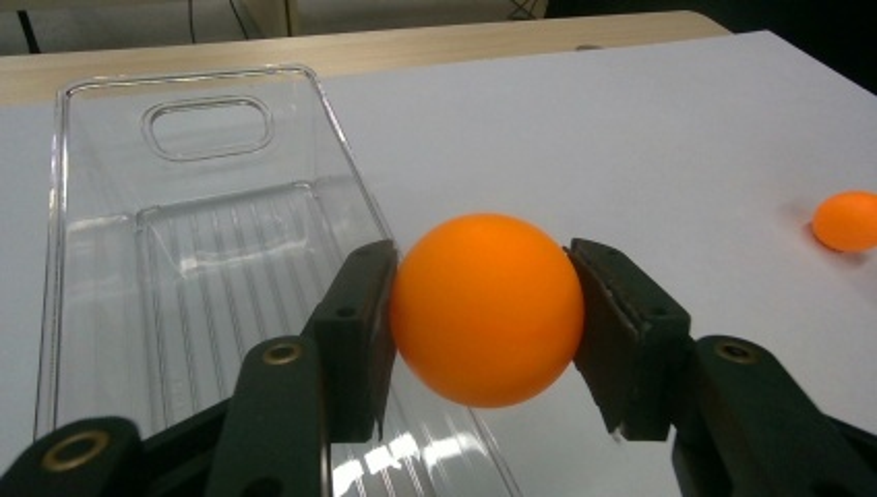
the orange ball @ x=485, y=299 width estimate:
3 cm
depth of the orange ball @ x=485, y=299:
7 cm
